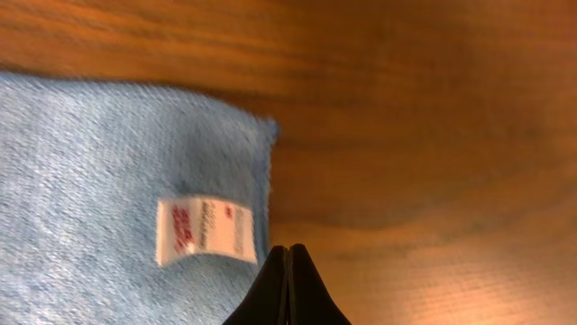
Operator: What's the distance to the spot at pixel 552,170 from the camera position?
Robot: about 17.2 centimetres
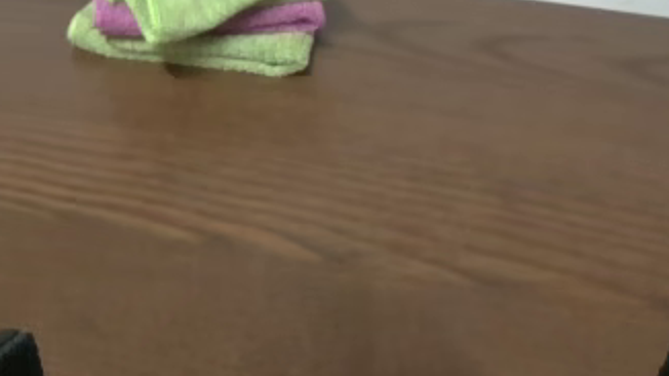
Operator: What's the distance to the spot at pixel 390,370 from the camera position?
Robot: about 29.0 centimetres
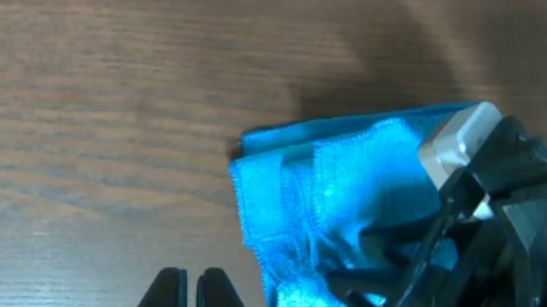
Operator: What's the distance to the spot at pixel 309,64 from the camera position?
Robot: about 36.4 centimetres
